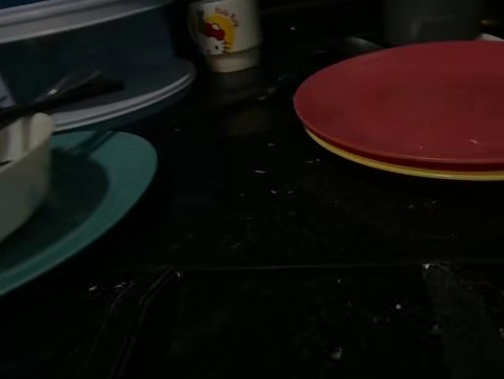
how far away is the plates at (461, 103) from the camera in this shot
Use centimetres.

It's 32.3 cm away.

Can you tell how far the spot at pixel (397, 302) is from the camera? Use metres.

It's about 0.170 m away.

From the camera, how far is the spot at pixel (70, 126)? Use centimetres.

About 42.5 cm from the camera.

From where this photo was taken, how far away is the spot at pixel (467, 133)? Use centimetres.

It's 27.8 cm away.

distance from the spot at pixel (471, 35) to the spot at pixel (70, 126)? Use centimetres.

~44.8 cm

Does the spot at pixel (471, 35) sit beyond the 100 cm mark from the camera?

No

